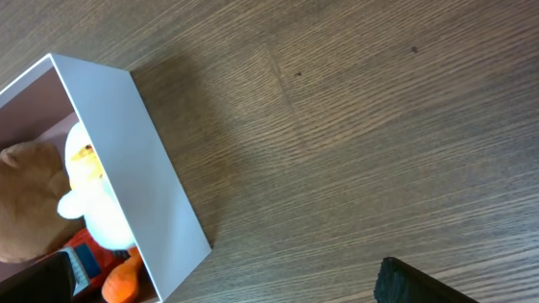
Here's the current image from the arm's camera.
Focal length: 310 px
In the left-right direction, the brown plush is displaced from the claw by 19.4 cm to the left.
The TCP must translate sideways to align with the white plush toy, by 11.6 cm to the left.
